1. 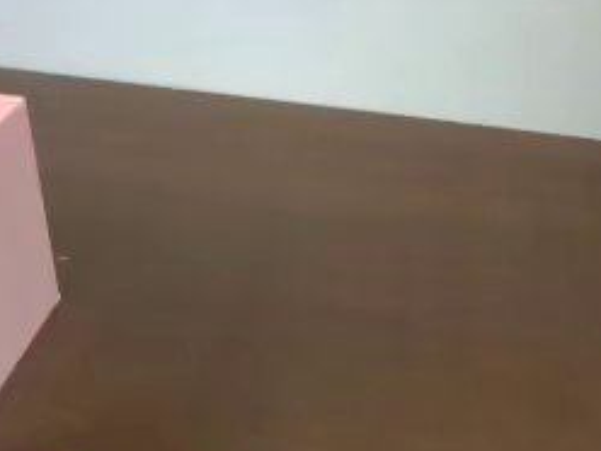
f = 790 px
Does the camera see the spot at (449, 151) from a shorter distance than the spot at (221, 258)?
No
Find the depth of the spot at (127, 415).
Somewhere near 0.340 m.
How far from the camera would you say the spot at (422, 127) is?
Depth: 0.596 m.
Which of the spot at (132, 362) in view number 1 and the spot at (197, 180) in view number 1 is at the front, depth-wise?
The spot at (132, 362) in view number 1 is nearer the lens.
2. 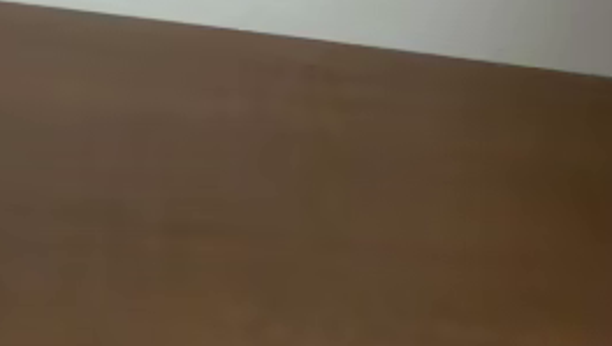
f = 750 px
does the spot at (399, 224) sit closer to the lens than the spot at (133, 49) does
Yes
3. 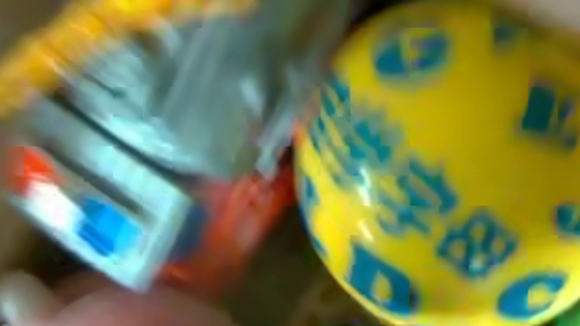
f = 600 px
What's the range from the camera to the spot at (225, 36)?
That's 0.104 m.
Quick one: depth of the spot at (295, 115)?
0.112 m.
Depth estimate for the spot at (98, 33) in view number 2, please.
Roughly 0.555 m.
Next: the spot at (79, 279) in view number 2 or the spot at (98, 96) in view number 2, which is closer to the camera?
The spot at (79, 279) in view number 2 is nearer.
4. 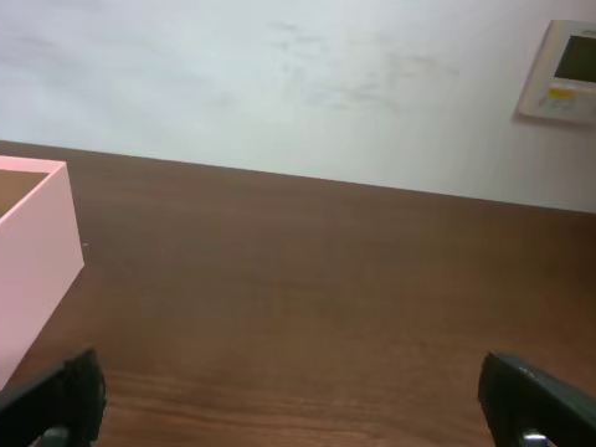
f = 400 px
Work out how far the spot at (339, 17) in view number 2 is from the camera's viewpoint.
I'd say 0.625 m.
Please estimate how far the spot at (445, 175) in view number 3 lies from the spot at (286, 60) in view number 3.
Roughly 0.035 m.
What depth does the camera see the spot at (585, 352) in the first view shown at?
Roughly 0.371 m from the viewpoint.
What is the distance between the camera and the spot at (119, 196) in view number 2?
0.397 m, roughly.
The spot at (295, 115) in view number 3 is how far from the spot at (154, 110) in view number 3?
About 0.026 m apart.
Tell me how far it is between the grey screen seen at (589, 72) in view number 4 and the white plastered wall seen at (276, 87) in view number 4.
approx 0.420 m
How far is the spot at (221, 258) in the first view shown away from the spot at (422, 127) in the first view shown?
Close to 0.227 m.
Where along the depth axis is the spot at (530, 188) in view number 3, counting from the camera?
0.094 m.
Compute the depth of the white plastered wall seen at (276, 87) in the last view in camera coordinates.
About 0.561 m.
